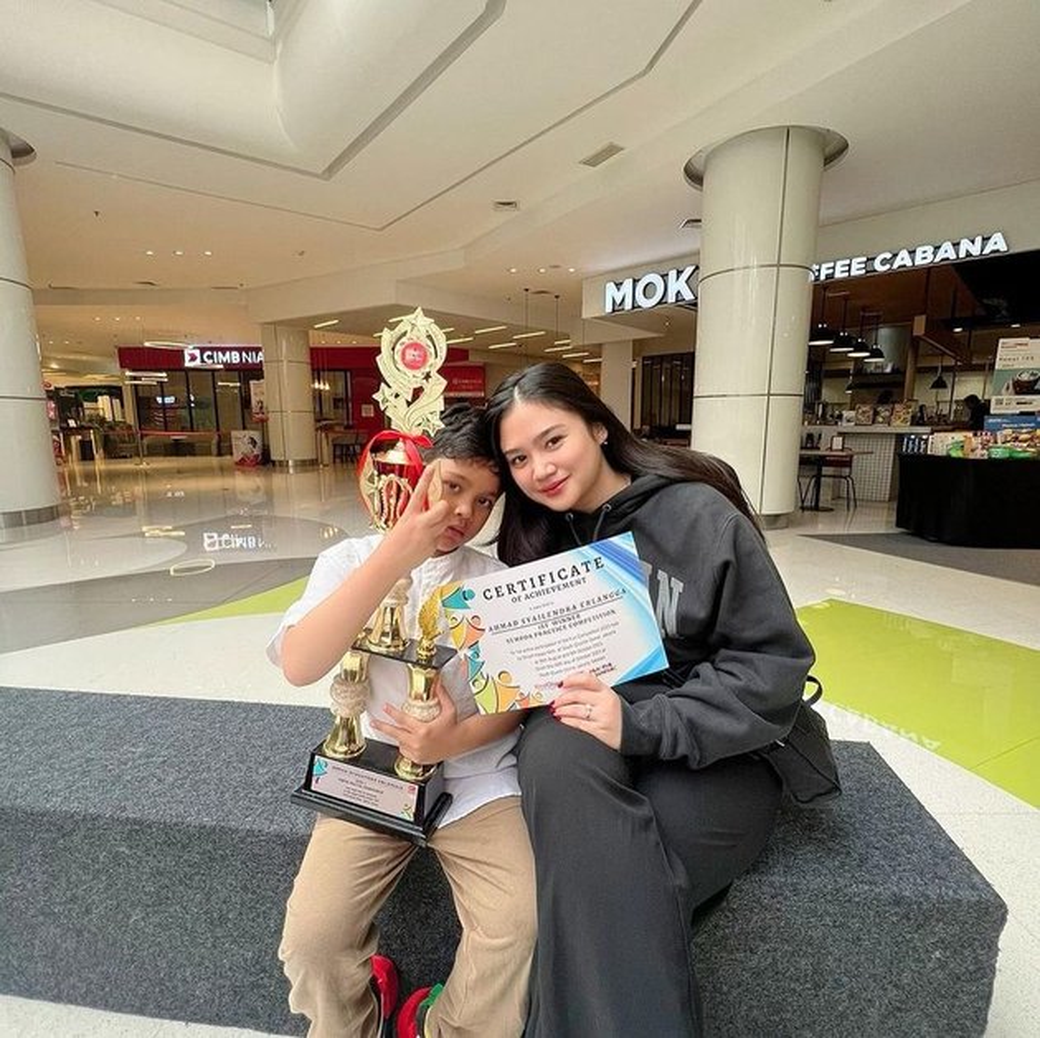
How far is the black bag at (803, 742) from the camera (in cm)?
96.8
